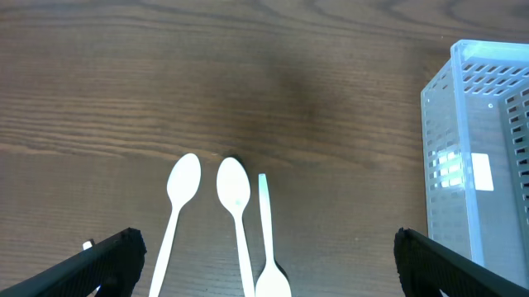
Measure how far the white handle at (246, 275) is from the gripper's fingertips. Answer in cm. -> 22.6 centimeters from the fingertips.
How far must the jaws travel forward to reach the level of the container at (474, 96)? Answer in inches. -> Around 10.6 inches to go.
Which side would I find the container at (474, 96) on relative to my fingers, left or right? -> It's right for the container at (474, 96).
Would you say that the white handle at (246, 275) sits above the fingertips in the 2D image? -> No.
